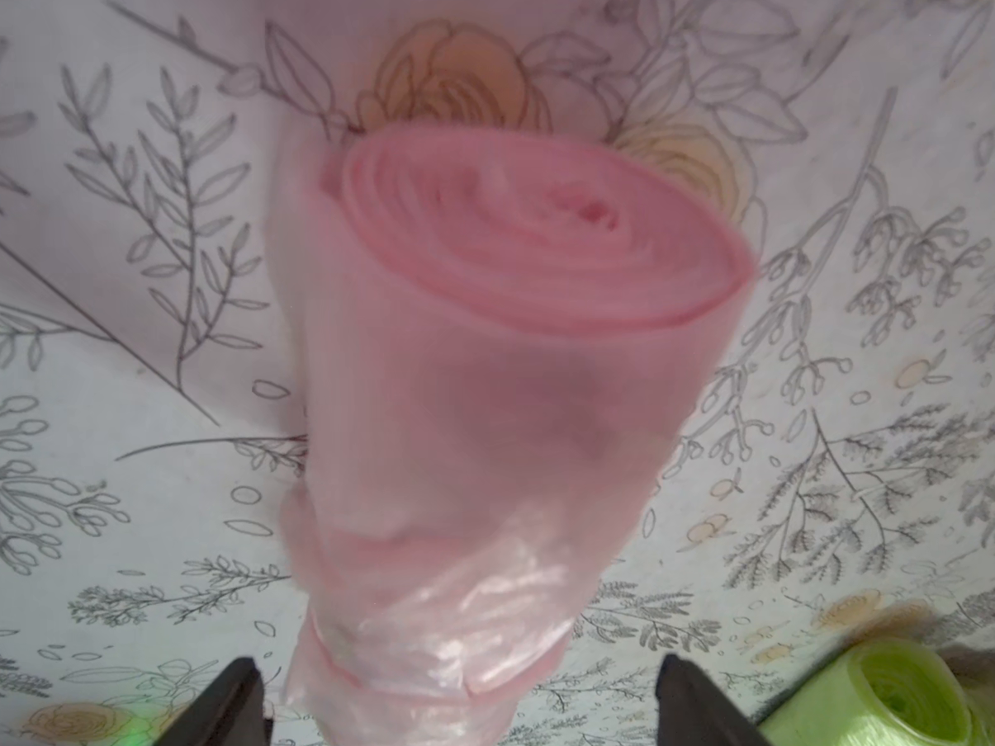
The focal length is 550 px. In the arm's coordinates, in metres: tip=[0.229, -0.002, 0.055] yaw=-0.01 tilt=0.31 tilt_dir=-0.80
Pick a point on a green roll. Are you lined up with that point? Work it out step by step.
Green roll: pixel (872, 725)
Where the gripper would land: (428, 470)
Offset right in the image ≈ 0.182 m
Offset up in the image ≈ -0.167 m
Image right, in the arm's axes = (cos(yaw), sin(yaw)) = (cos(-0.01), sin(-0.01)) = (1.000, -0.010)
Image up, in the arm's axes = (-sin(yaw), cos(yaw)) = (0.010, 1.000)
Move = offset right · image right + offset up · image up = 0.182 · (1.000, -0.010) + (-0.167) · (0.010, 1.000) = (0.180, -0.169) m
Target = tip + move = (0.229, -0.002) + (0.180, -0.169) = (0.409, -0.171) m
Length of the move = √(0.180² + (-0.169)²) = 0.247 m
Lined up (within 0.02 m)? 0.247 ≥ 0.02, so no
